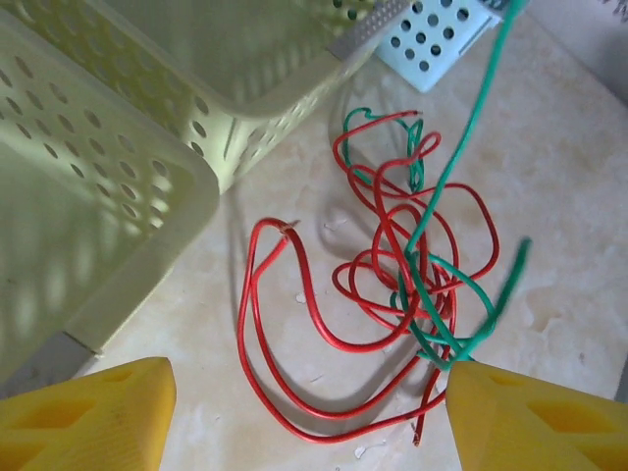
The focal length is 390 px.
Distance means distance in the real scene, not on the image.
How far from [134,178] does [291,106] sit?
0.221 feet

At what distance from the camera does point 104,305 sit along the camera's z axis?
10.0cm

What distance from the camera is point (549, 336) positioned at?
26.2 cm

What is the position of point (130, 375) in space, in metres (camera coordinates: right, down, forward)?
(-0.037, 0.029, 0.081)

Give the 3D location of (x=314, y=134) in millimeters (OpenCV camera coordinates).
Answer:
(5, -71, 264)

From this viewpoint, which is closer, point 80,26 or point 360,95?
point 80,26

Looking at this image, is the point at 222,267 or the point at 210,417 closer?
the point at 210,417

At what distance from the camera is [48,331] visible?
0.161 metres

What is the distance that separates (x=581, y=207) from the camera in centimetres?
33.9

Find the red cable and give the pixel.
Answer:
(312, 302)

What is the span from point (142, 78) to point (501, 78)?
1.179ft

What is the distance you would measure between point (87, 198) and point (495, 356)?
248mm

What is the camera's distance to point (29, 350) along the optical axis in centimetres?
15.6

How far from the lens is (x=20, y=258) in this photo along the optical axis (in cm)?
16.8

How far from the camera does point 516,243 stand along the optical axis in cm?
28.9

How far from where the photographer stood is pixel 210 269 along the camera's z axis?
20.0 centimetres

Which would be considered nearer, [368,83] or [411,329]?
[411,329]

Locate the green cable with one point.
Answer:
(429,303)

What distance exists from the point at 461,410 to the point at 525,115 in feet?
1.214
